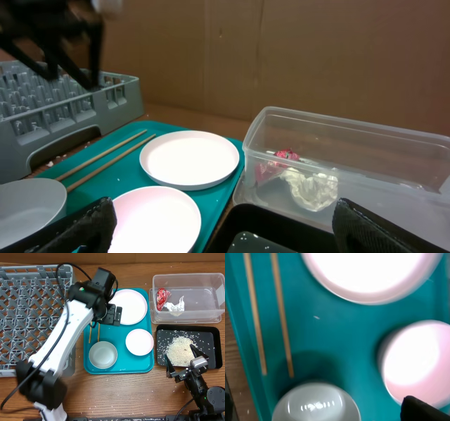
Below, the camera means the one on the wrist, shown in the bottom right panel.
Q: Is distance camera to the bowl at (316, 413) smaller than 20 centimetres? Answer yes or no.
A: No
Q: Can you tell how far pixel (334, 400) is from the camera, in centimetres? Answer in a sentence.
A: The z-distance from the camera to pixel (334, 400) is 27.5 centimetres.
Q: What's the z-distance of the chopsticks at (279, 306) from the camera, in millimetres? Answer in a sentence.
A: The chopsticks at (279, 306) sits 241 millimetres from the camera.
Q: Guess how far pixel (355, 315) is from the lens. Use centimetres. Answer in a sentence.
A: The distance from the camera to pixel (355, 315) is 26.4 centimetres.
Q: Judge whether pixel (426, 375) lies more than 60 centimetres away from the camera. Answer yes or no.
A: No
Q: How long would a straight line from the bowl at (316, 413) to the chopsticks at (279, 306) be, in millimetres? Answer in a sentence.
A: In the real scene, the bowl at (316, 413) and the chopsticks at (279, 306) are separated by 175 millimetres, point to point.
